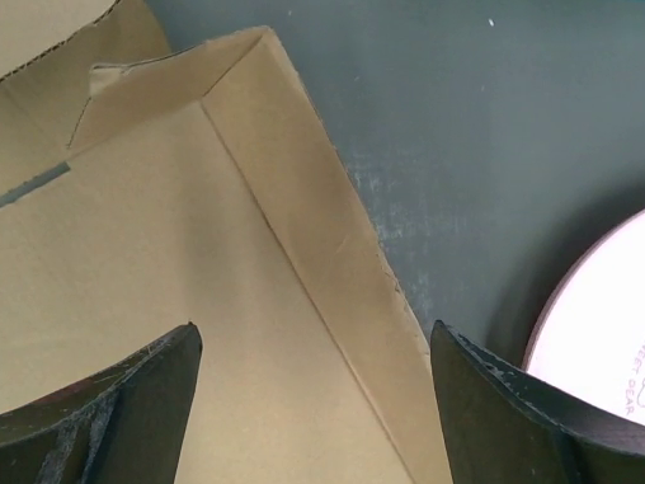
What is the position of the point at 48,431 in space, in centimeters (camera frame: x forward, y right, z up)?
(7.3, -4.1, -2.8)

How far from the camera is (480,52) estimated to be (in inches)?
8.85

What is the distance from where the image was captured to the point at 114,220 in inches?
8.20

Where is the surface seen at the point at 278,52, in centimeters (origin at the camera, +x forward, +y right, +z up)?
(16.2, -1.4, 6.0)

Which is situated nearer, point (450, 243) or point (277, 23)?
point (277, 23)

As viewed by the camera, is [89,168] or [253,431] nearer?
[89,168]

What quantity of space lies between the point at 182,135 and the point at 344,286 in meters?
0.092

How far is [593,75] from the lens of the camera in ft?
0.767

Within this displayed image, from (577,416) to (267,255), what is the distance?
155mm

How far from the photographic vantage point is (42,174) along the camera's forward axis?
0.203m

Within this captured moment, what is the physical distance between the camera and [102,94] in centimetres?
14.0

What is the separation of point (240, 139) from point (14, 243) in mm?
102

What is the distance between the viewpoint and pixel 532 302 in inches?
9.48

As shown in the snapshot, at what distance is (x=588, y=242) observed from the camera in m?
0.242

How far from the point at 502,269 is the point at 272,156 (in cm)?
12.4

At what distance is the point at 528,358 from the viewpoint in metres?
0.217

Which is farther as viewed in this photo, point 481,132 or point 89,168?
point 481,132

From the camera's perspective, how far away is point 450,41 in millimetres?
222

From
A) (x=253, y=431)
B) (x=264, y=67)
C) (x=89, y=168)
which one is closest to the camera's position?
(x=264, y=67)

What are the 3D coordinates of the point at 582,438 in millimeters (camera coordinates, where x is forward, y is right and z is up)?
(68, 37, -28)

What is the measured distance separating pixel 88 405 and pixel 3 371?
0.515 feet

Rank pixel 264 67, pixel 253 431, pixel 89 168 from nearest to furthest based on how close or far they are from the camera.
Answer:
pixel 264 67 → pixel 89 168 → pixel 253 431

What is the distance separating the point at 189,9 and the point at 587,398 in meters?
0.253
